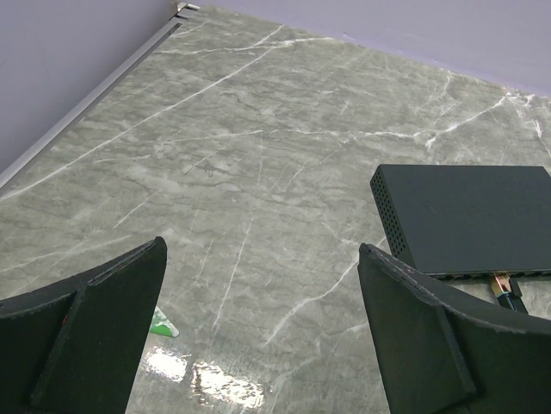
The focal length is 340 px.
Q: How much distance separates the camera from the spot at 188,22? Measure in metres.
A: Estimated at 0.427 m.
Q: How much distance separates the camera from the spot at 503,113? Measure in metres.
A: Estimated at 0.387 m.
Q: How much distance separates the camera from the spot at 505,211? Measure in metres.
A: Estimated at 0.267 m.
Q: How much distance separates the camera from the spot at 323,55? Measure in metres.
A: Estimated at 0.417 m.
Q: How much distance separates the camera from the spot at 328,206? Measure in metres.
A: Estimated at 0.282 m.
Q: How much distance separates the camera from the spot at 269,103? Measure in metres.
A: Estimated at 0.352 m.
